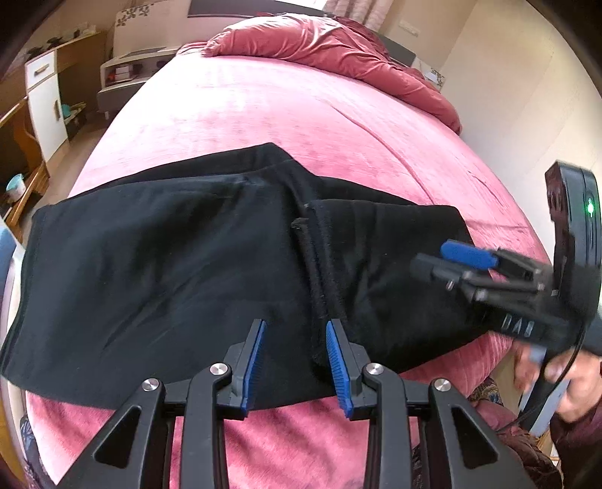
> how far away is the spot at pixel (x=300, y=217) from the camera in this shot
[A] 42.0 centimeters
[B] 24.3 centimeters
[B]
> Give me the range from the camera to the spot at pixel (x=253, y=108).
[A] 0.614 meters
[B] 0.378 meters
[B]
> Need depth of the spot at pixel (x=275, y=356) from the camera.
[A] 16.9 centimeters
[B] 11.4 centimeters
[A]
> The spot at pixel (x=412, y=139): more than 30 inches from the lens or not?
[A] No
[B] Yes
[A]
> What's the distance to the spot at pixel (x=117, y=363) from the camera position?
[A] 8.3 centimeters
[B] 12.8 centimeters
[B]
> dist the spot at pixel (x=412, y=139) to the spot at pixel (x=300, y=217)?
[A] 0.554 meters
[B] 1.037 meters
[A]
